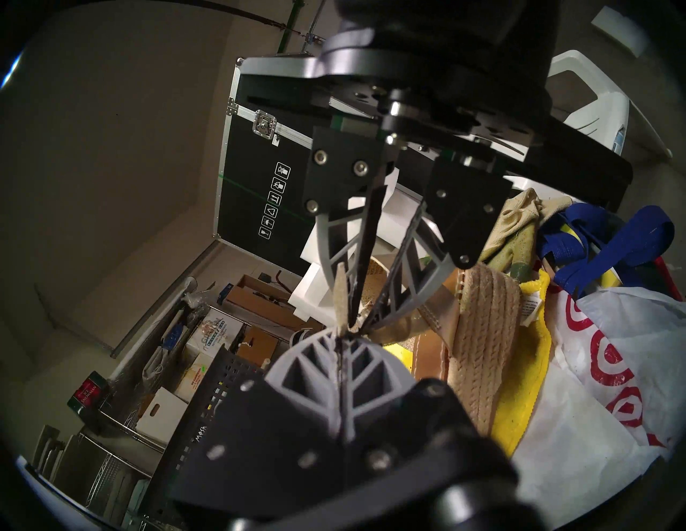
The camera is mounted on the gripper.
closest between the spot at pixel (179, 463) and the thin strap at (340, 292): The thin strap at (340, 292).
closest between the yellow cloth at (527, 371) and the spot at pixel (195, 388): The yellow cloth at (527, 371).
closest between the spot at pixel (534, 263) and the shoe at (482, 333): The shoe at (482, 333).
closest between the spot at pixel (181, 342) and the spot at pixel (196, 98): The spot at pixel (181, 342).
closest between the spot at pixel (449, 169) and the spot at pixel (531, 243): The spot at pixel (449, 169).
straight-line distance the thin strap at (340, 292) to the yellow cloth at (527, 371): 17.0 centimeters.
